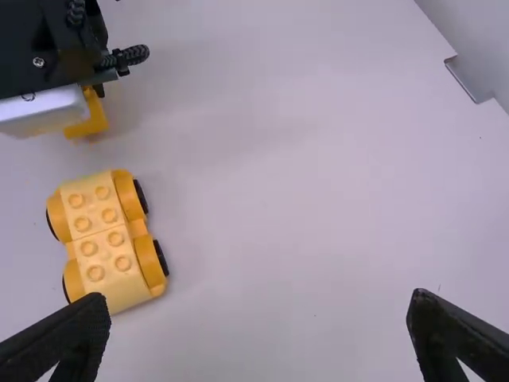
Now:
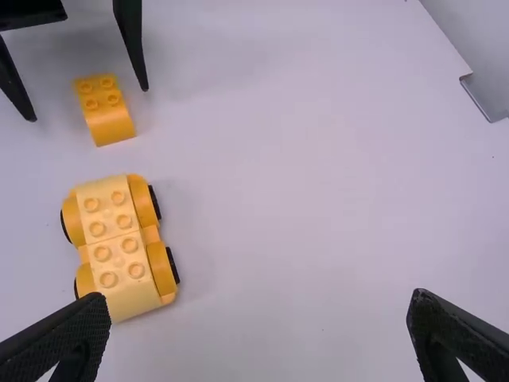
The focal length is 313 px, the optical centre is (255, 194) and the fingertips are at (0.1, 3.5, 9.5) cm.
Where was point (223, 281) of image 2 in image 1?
[212, 271]
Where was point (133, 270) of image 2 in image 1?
[119, 263]
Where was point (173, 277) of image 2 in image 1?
[162, 269]
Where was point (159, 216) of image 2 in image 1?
[146, 210]
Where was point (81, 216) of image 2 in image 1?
[66, 213]
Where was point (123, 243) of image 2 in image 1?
[109, 237]
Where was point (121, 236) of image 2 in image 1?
[106, 230]
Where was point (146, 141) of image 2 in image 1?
[130, 136]
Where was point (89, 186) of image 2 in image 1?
[73, 183]
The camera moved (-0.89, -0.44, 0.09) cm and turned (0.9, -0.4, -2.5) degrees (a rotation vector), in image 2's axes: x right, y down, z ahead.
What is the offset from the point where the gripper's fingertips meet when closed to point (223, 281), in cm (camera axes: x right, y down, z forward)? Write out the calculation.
Same point in image 1: (212, 271)
Lens distortion: small
Without the rotation = (212, 271) rotated by (-0.9, 0.4, 2.5) degrees = (211, 274)
Shift in x = 211 - 223 = -12 px
Pixels from centre = 211 - 255 = -44 px
Depth = (focal length * move right - pixels from centre * move ahead) / shift = (313 * (-0.89) - (-44) * 0.09) / (-12) = (-278.57 - (-3.96)) / (-12) = -274.61 / (-12) = 22.9 cm
Right of the camera = (x - centre x) * depth / focal length = (223 - 255) * 22.9 / 313 = -2.3 cm
Down from the camera = (y - centre y) * depth / focal length = (281 - 194) * 22.9 / 313 = 6.4 cm
From the fingertips = (right, down, depth) - fingertips = (-2.3, 6.4, 22.9) - (0.1, 3.5, 9.5) = (-2.4, 2.9, 13.4) cm
Would the fingertips close on that exact spot? no
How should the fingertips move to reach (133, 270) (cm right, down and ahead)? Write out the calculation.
Same point in image 1: (119, 263)
Lens distortion: small
Without the rotation = (119, 263) rotated by (-0.9, 0.4, 2.5) degrees = (118, 262)
Shift in x = 118 - 133 = -15 px
Pixels from centre = 118 - 255 = -137 px
Depth = (focal length * move right - pixels from centre * move ahead) / shift = (313 * (-0.89) - (-137) * 0.09) / (-15) = (-278.57 - (-12.33)) / (-15) = -266.24 / (-15) = 17.7 cm
Right of the camera = (x - centre x) * depth / focal length = (133 - 255) * 17.7 / 313 = -6.9 cm
Down from the camera = (y - centre y) * depth / focal length = (270 - 194) * 17.7 / 313 = 4.3 cm
From the fingertips = (right, down, depth) - fingertips = (-6.9, 4.3, 17.7) - (0.1, 3.5, 9.5) = (-7.0, 0.8, 8.2) cm
Would the fingertips close on that exact spot? no
